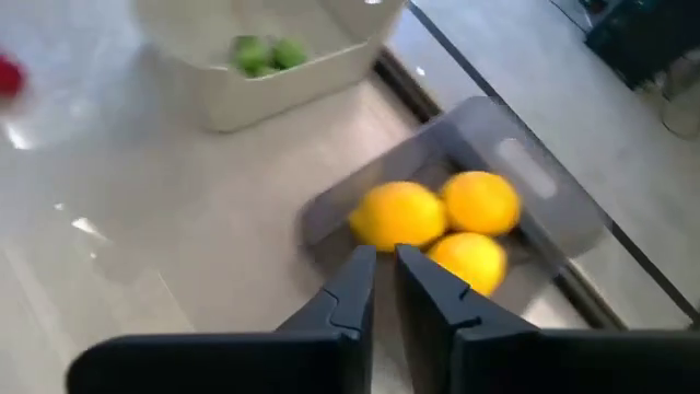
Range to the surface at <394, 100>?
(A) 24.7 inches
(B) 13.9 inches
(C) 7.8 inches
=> (B) 13.9 inches
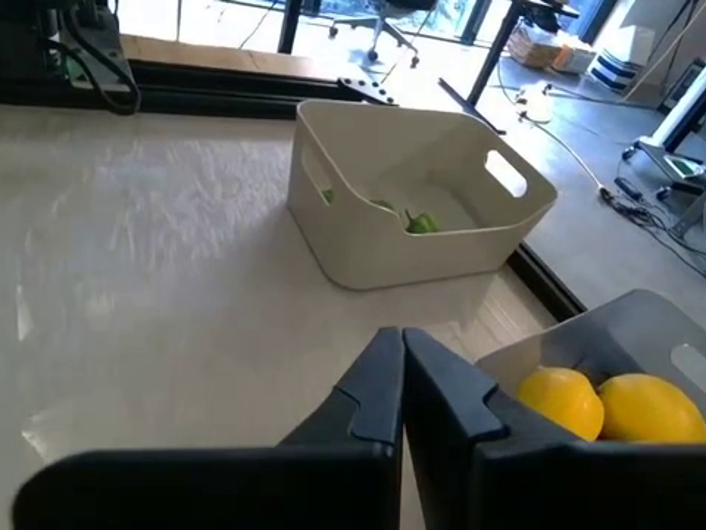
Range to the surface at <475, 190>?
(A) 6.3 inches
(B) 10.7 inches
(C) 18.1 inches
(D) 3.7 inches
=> (C) 18.1 inches
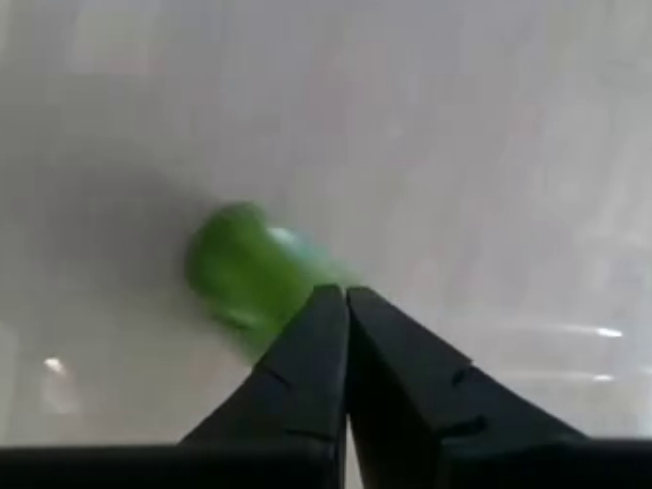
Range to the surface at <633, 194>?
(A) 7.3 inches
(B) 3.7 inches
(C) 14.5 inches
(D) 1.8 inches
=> (A) 7.3 inches
